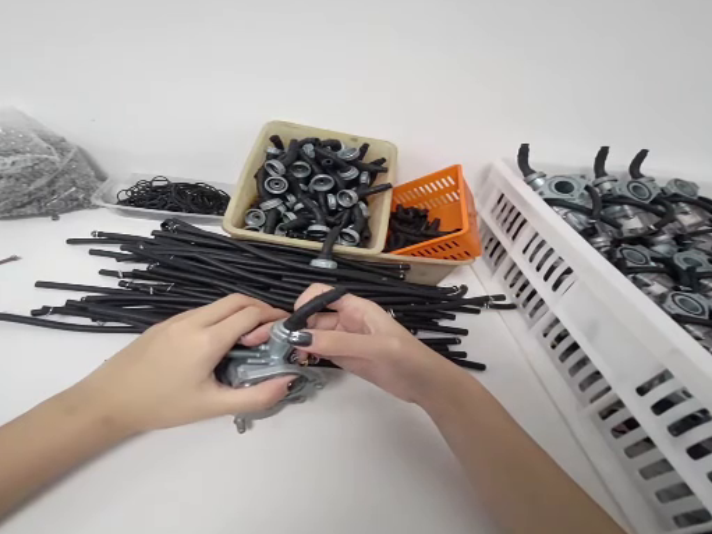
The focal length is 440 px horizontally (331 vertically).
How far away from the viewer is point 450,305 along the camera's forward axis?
1.380 feet

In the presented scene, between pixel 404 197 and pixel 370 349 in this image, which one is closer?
pixel 370 349

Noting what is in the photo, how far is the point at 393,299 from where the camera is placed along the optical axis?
0.396 meters

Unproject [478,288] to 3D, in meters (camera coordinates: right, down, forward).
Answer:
(0.132, 0.030, 0.503)

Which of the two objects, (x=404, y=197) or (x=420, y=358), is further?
(x=404, y=197)

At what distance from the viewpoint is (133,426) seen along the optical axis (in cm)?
24.1

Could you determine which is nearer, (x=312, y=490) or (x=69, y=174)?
(x=312, y=490)

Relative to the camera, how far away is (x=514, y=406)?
0.384 metres

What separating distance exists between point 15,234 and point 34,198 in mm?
51

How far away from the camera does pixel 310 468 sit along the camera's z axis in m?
0.284

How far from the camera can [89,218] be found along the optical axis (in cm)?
44.8

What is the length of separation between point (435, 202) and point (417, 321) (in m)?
0.215

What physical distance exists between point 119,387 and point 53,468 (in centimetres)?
5.7

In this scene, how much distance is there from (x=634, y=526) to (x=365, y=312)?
0.242 metres

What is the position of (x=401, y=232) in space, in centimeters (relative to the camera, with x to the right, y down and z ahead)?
(4.9, -5.2, 48.8)

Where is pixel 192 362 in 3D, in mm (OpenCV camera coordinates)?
(-95, 72, 250)

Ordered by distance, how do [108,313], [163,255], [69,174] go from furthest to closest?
1. [69,174]
2. [163,255]
3. [108,313]

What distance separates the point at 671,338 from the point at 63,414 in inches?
13.88

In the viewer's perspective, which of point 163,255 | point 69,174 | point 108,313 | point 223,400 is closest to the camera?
point 223,400

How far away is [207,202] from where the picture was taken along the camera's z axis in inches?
19.53

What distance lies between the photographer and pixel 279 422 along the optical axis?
30.5cm

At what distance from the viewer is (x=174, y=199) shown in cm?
47.8

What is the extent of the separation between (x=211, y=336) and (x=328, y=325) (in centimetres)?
8.3
